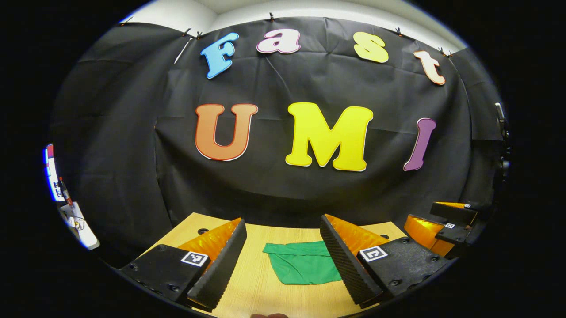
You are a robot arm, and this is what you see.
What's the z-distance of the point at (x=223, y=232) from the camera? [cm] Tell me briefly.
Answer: Relative to the camera, the point at (x=223, y=232) sits at a depth of 10.4 centimeters.
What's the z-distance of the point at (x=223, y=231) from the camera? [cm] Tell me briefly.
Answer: Relative to the camera, the point at (x=223, y=231) sits at a depth of 10.7 centimeters.
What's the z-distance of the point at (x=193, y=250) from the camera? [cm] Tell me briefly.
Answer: Relative to the camera, the point at (x=193, y=250) sits at a depth of 6.9 centimeters.
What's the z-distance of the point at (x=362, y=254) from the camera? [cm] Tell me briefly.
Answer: Relative to the camera, the point at (x=362, y=254) sits at a depth of 6.1 centimeters.
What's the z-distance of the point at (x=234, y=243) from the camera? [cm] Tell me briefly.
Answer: Relative to the camera, the point at (x=234, y=243) sits at a depth of 9.6 centimeters.
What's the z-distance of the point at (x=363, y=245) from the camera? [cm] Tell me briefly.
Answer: Relative to the camera, the point at (x=363, y=245) sits at a depth of 7.6 centimeters.
